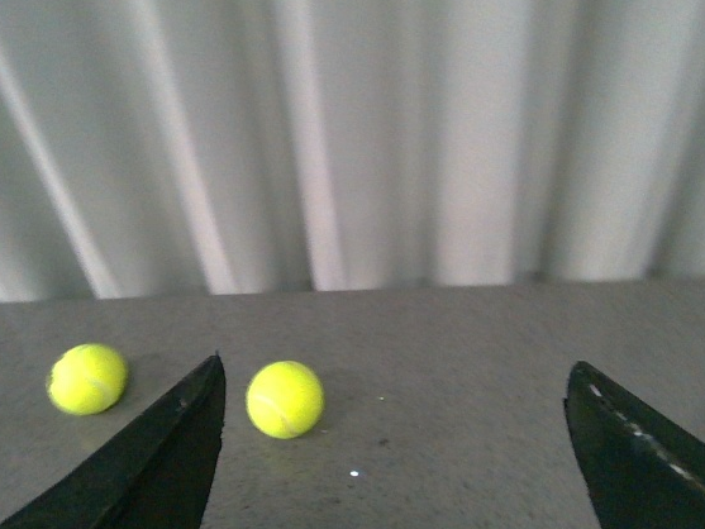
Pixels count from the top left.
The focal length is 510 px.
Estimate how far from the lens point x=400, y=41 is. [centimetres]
About 51.2 cm from the camera.
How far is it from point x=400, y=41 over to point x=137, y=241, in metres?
It's about 0.410 m.
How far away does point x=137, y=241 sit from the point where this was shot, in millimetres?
It's about 653 mm away.
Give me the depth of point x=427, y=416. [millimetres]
481 mm or so.
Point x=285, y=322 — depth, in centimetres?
About 62.1 cm from the camera.
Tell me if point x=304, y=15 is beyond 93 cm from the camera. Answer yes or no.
No.
